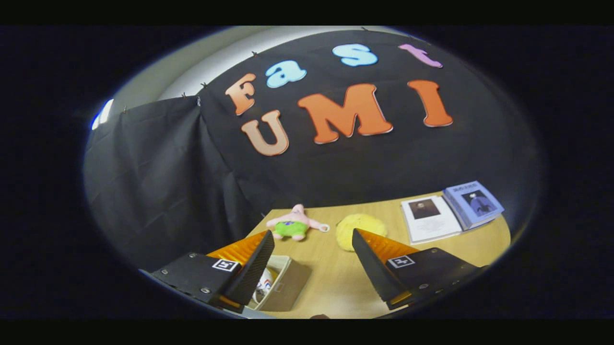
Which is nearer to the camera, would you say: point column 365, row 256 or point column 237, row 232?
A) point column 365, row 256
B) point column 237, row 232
A
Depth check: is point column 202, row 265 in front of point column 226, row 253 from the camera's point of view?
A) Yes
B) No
A
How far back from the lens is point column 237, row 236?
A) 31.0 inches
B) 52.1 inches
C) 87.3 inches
A
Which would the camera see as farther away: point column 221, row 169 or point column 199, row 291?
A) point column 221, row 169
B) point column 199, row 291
A
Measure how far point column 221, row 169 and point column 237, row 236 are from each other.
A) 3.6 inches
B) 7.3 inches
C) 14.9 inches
C
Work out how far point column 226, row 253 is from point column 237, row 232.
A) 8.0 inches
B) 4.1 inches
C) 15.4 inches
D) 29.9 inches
D
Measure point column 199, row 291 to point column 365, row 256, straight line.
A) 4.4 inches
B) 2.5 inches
A
